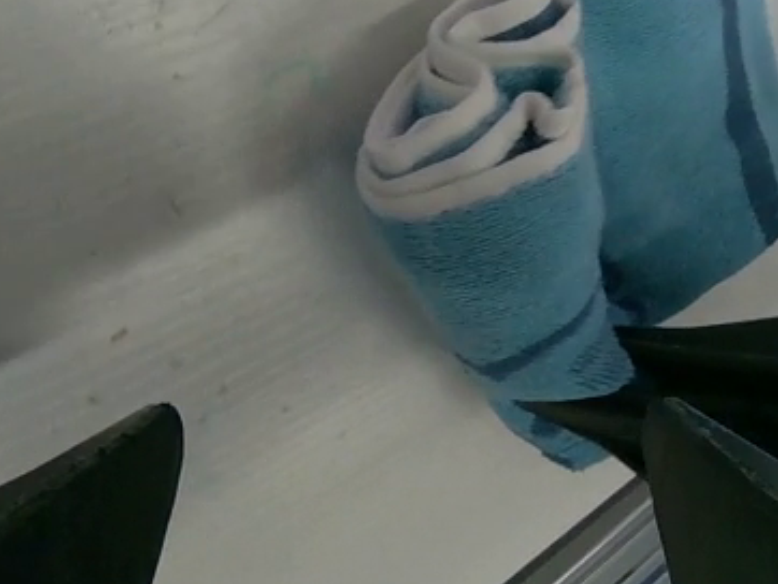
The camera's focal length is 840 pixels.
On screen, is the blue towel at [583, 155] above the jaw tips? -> yes
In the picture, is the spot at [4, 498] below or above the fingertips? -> below
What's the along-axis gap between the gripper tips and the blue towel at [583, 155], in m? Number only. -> 0.049
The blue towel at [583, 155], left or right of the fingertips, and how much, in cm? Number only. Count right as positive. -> +3.3
